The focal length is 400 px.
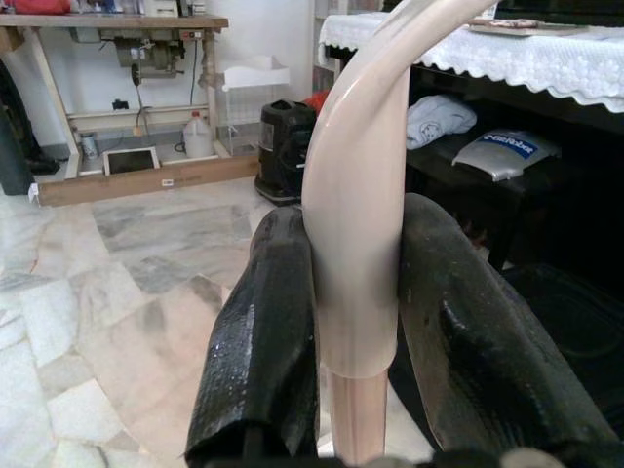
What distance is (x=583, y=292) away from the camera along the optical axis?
0.924 m

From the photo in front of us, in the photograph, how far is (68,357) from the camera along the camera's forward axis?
0.995 meters

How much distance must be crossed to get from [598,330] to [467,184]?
42.3 centimetres

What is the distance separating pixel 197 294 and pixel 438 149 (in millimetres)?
826

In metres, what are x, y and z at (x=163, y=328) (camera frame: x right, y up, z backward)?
(-0.410, -0.279, -1.085)

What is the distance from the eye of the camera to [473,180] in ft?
3.190

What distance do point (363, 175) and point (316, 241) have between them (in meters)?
0.018

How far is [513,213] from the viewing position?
93.0cm

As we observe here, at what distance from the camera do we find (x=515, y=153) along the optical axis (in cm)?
94.4

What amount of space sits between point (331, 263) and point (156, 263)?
1354 mm

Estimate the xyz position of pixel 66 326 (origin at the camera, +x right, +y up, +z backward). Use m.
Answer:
(-0.674, -0.273, -1.081)

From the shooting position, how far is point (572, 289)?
3.068ft

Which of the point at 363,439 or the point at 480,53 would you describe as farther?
the point at 480,53

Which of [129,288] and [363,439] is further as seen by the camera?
[129,288]

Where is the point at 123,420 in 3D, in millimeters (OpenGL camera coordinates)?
(-415, -427, -864)

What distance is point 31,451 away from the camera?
809 mm

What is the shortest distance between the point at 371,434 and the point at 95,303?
123.3 centimetres

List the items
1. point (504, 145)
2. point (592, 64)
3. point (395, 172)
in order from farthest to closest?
point (504, 145), point (592, 64), point (395, 172)

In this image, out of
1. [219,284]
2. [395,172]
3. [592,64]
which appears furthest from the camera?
[219,284]

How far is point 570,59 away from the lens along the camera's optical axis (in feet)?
2.613

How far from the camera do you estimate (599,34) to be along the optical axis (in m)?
0.853

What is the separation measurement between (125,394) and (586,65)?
1213 mm

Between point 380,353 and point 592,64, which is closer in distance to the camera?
point 380,353
